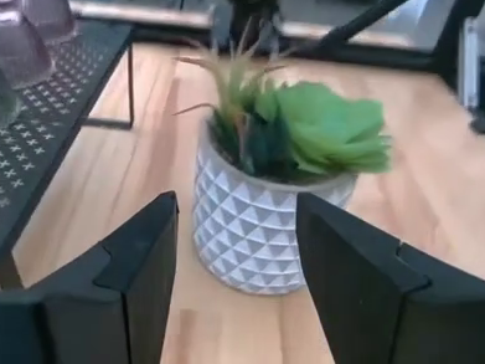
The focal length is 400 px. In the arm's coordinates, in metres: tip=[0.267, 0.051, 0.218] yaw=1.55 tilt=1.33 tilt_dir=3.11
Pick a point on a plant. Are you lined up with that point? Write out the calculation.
Plant: pixel (297, 134)
Where the gripper would land if lowered straight down: below the image
Error right in the image ≈ 0.056 m
Error up in the image ≈ 0.146 m
Image right, in the arm's axes = (cos(yaw), sin(yaw)) = (cos(1.55), sin(1.55)) = (0.021, 1.000)
Image up, in the arm's axes = (-sin(yaw), cos(yaw)) = (-1.000, 0.021)
Move = error right × image right + error up × image up = 0.056 × (0.021, 1.000) + 0.146 × (-1.000, 0.021) = (-0.145, 0.059) m
Target = tip + move = (0.267, 0.051) + (-0.145, 0.059) = (0.122, 0.110) m
Distance to move = √((-0.145)² + 0.059²) = 0.157 m
Lined up (within 0.02 m)? 0.157 ≥ 0.02, so no
